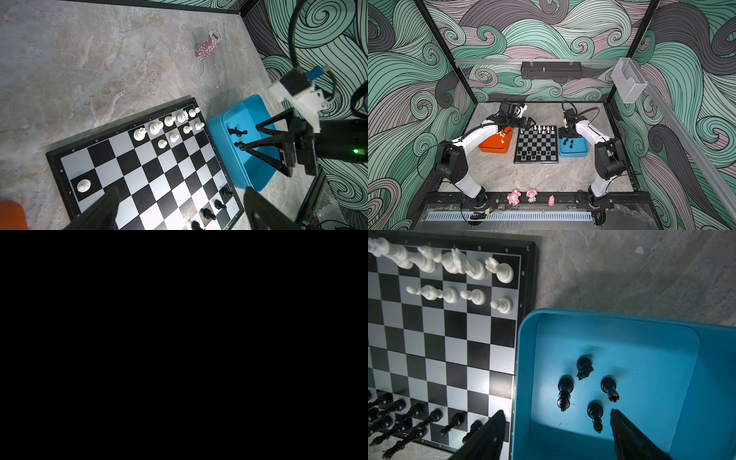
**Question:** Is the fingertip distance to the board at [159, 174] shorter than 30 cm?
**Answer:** yep

